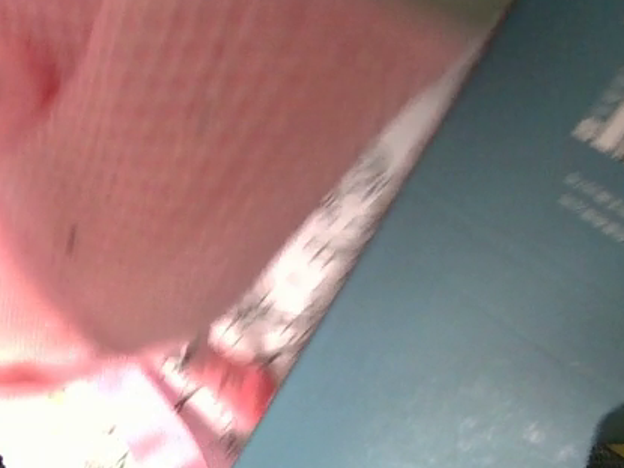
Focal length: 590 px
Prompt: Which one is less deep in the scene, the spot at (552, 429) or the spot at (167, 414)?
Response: spot at (552, 429)

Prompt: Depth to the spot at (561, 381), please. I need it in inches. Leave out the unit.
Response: 4

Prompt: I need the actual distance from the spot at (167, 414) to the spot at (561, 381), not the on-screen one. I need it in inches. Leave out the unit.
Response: 4

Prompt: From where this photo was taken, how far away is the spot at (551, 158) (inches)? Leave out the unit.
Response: 4

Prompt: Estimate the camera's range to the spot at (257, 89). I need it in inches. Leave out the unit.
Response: 4

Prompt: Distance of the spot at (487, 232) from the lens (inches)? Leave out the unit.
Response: 4

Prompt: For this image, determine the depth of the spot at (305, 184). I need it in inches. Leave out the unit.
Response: 5

